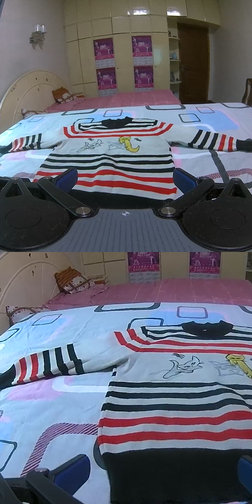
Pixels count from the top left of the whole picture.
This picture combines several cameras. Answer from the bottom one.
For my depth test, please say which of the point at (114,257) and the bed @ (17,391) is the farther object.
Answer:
the point at (114,257)
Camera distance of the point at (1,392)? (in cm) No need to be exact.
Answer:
51 cm
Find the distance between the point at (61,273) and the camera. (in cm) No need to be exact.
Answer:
205 cm
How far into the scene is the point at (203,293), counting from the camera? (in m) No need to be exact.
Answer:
1.66 m
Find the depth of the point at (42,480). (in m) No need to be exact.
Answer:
0.08 m
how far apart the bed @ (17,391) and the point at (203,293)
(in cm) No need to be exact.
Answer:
161 cm
